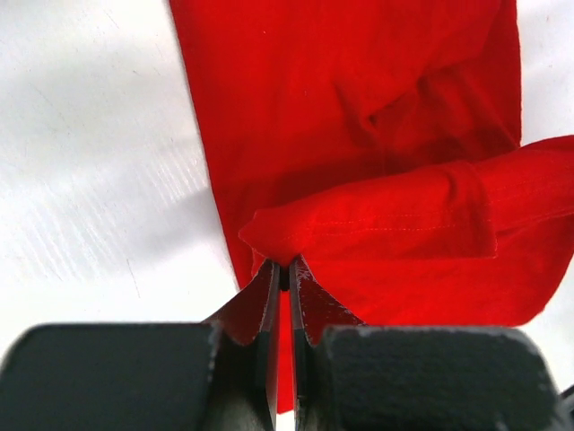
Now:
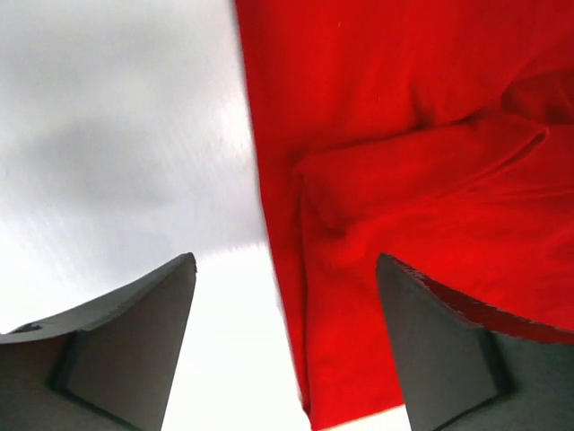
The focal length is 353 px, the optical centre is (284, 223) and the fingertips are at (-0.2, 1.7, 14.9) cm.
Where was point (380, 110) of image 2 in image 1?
[309, 104]
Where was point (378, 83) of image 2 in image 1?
[303, 79]
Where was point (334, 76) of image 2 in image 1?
[265, 77]
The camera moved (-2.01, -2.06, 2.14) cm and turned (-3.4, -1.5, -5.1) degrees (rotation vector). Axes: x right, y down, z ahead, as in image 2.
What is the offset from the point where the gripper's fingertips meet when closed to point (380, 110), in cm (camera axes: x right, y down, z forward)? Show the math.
In image 1: (309, 104)
Lens distortion: small
Corrected for the turn = (309, 104) rotated by (3.4, 1.5, 5.1) degrees = (331, 83)
Disparity in x = 331 - 380 = -49 px
Pixels from centre = 331 - 284 = 47 px
Depth = (focal length · move right - pixels from centre · move ahead) / disparity = (353 · (-2.01) - 47 · 2.14) / (-49) = (-709.53 - 100.58) / (-49) = -810.11 / (-49) = 16.5 cm
Right of the camera = (x - centre x) · depth / focal length = (380 - 284) · 16.5 / 353 = 4.5 cm
Down from the camera = (y - centre y) · depth / focal length = (110 - 223) · 16.5 / 353 = -5.3 cm
Offset = (right, down, depth) - fingertips = (4.5, -5.3, 16.5) - (-0.2, 1.7, 14.9) = (4.7, -7.0, 1.6) cm
Between the fingers? no
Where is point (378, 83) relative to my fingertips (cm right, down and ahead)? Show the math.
In image 1: (303, 79)
Lens distortion: small
Corrected for the turn = (303, 79) rotated by (3.4, 1.5, 5.1) degrees = (327, 56)
Disparity in x = 327 - 378 = -51 px
Pixels from centre = 327 - 284 = 43 px
Depth = (focal length · move right - pixels from centre · move ahead) / disparity = (353 · (-2.01) - 43 · 2.14) / (-51) = (-709.53 - 92.02) / (-51) = -801.55 / (-51) = 15.7 cm
Right of the camera = (x - centre x) · depth / focal length = (378 - 284) · 15.7 / 353 = 4.2 cm
Down from the camera = (y - centre y) · depth / focal length = (83 - 223) · 15.7 / 353 = -6.2 cm
Offset = (right, down, depth) - fingertips = (4.2, -6.2, 15.7) - (-0.2, 1.7, 14.9) = (4.4, -7.9, 0.8) cm
Between the fingers? no
